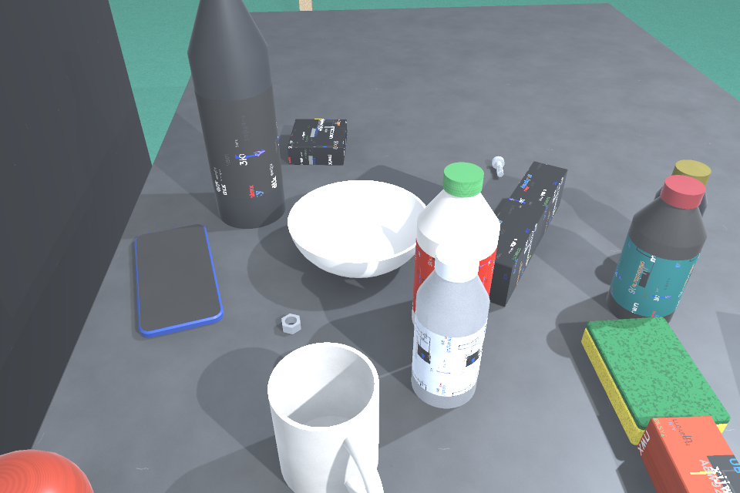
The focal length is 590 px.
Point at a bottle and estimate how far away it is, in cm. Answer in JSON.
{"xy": [449, 327], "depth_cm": 40.8}
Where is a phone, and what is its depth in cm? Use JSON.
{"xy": [176, 281], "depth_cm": 57.0}
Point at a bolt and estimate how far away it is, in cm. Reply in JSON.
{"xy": [498, 165], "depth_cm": 73.6}
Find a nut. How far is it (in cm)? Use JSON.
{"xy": [290, 320], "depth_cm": 53.5}
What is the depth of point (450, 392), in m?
0.451
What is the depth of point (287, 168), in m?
0.753
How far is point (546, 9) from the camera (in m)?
1.276
